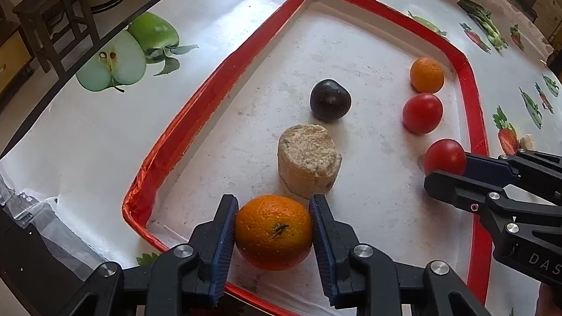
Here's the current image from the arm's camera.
Q1. I'd like the distance from the camera to the red-rimmed tray at (209, 100). (in meters)
A1. Close to 0.148 m.

Q2. The small orange fruit at (272, 226) is how far from the camera in meters?
A2. I'd say 0.099 m.

Q3. How far should the jaws open to grab the dark plum at (328, 100) in meters?
A3. Roughly 0.027 m.

Q4. The red tomato at (422, 112) — depth in meters?
A4. It's about 0.167 m away.

